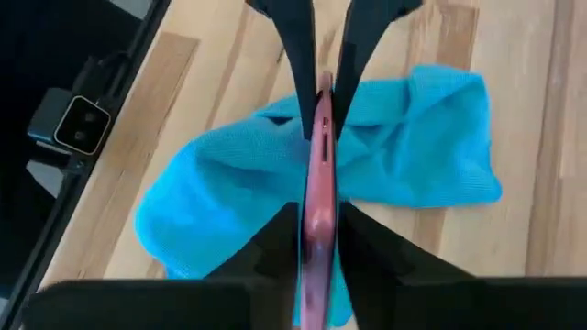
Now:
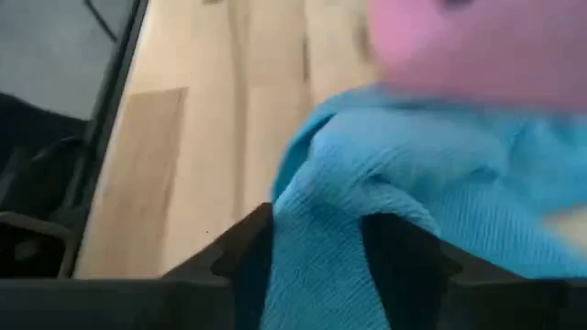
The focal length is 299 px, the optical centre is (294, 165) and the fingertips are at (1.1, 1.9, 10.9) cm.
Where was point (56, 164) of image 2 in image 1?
[108, 71]
